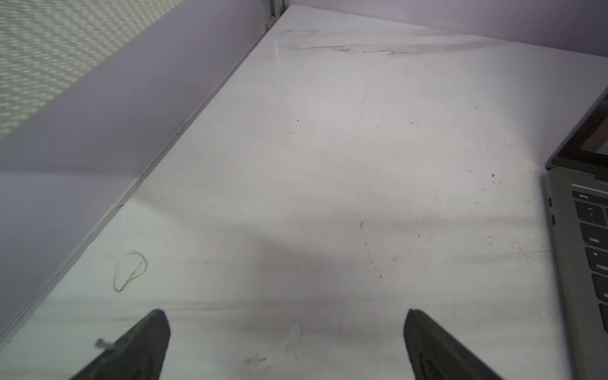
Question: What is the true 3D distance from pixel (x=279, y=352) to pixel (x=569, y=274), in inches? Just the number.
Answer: 7.9

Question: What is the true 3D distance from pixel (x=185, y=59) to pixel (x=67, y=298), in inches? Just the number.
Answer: 10.2

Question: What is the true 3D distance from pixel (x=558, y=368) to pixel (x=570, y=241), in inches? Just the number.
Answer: 3.2

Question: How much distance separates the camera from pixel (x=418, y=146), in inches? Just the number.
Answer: 9.4

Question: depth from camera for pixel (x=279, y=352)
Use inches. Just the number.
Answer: 6.2

